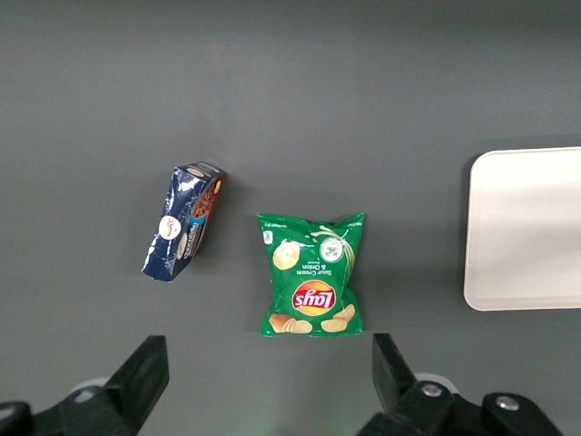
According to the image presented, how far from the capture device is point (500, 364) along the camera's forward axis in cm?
61.1

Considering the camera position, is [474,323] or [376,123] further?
[474,323]

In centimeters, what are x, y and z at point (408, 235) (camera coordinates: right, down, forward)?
(18.4, 2.1, 56.4)

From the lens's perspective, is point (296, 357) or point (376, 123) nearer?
point (376, 123)

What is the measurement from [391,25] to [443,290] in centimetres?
41.6

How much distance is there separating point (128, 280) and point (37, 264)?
0.490 ft

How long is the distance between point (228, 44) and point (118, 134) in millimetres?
212

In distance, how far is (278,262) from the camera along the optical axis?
52.1cm

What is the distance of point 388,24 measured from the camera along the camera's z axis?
0.496m

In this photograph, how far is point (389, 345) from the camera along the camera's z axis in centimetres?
12.8

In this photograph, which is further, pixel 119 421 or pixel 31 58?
pixel 31 58

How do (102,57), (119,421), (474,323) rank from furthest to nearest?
(474,323)
(102,57)
(119,421)

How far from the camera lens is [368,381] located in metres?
0.653

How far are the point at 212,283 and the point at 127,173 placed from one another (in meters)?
0.220

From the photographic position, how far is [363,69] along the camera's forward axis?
20.06 inches

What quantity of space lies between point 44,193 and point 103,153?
11.8 centimetres

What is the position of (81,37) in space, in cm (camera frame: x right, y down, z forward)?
(-30.4, -26.5, 50.2)

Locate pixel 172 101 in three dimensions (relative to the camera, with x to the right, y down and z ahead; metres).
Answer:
(-0.178, -0.180, 0.521)

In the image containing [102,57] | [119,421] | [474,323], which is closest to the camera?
[119,421]

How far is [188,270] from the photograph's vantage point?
1.907 ft

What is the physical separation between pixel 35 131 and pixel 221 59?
30.3cm

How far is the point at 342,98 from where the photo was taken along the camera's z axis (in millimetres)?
519

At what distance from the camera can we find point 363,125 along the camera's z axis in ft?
1.726
